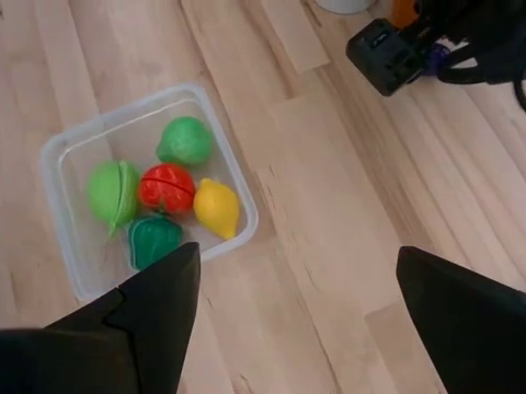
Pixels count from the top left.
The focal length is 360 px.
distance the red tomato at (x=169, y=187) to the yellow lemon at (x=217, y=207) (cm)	4.8
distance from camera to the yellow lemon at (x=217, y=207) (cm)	33.6
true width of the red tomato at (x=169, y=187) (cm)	5.0
